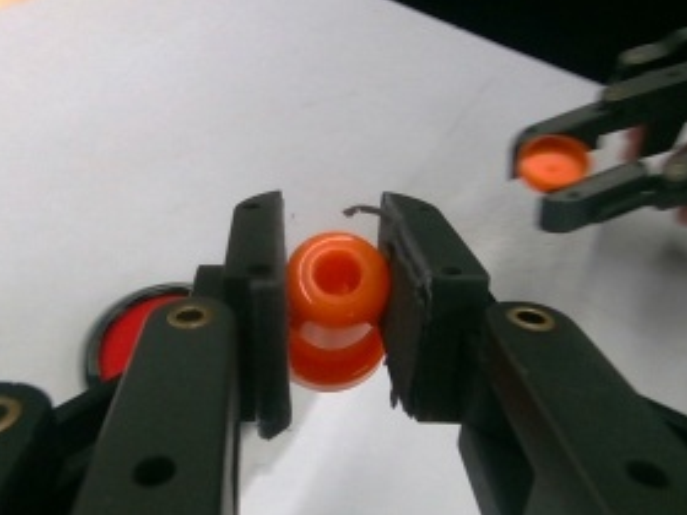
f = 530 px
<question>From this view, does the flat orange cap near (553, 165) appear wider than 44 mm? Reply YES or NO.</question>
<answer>NO</answer>
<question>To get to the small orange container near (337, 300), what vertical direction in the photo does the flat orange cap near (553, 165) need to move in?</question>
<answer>down</answer>
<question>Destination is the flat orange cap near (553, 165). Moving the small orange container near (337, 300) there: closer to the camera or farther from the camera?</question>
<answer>farther</answer>
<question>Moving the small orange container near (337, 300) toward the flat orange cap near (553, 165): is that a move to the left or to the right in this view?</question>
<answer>right</answer>
